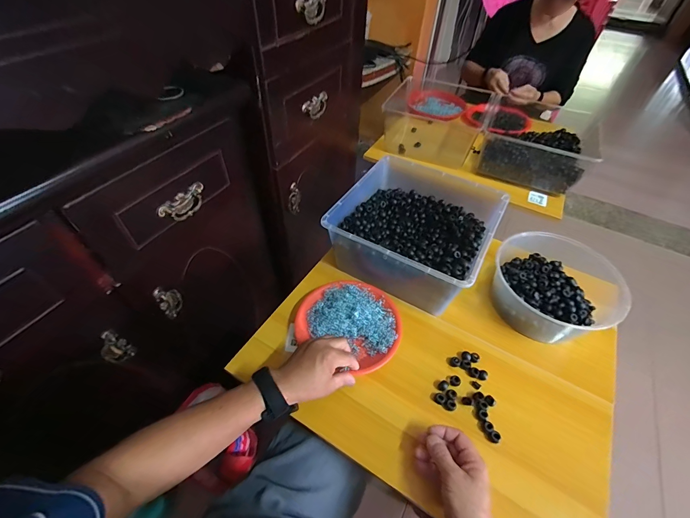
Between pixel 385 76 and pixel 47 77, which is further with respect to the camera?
pixel 385 76

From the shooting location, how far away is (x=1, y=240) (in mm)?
360

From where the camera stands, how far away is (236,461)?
713mm

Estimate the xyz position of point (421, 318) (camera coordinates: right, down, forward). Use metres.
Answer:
(0.150, 0.116, 0.634)

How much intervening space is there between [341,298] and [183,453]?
13.45 inches

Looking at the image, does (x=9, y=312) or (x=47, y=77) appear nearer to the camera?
(x=47, y=77)

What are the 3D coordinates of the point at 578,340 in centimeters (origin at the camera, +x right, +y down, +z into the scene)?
(45.3, 15.7, 62.4)

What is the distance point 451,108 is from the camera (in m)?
1.223

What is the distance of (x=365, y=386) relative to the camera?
1.799 feet

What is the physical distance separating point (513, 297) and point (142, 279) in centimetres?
68.3

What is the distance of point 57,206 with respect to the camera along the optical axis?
1.287ft

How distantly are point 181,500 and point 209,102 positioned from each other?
90.1 centimetres

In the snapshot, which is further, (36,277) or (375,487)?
(375,487)

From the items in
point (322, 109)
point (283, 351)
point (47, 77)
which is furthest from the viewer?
point (322, 109)

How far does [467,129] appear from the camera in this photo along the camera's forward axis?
111.8cm

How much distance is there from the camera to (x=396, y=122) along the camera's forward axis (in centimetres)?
115.1

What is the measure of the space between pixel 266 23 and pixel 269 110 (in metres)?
0.132

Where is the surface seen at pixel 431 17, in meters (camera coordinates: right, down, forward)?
(0.376, -1.046, 1.395)

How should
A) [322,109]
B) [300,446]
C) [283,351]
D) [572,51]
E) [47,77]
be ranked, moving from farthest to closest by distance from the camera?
[572,51] > [322,109] > [283,351] > [300,446] > [47,77]

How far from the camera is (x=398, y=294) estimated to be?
0.673 m

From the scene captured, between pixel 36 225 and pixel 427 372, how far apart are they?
59.2 centimetres

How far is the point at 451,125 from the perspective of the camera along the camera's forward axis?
3.731 feet

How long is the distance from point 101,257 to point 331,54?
58.0cm
